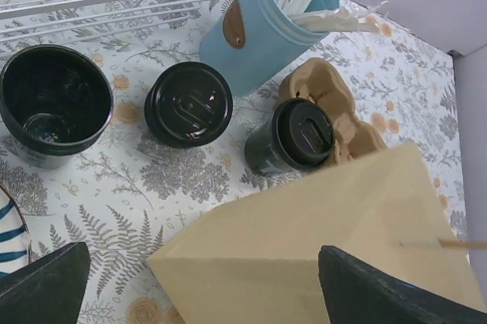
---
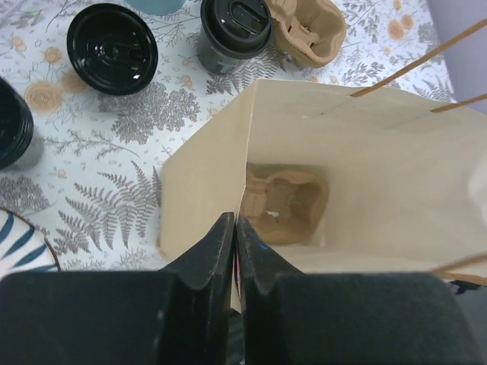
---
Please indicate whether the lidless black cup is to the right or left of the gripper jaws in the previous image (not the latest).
left
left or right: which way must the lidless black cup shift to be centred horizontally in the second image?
right
